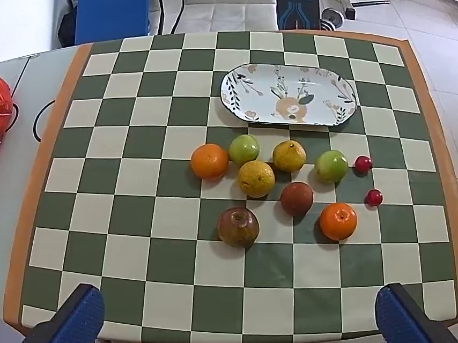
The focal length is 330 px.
[request] If the brown fruit near (297,196) were set centered on the plate near (258,92), would some of the plate near (258,92) still show around it when seen from above?
[reply] Yes
[request] Suppose the robot's fingers can barely span the plate near (258,92). Would they span the paler yellow fruit near (256,177)?
[reply] Yes
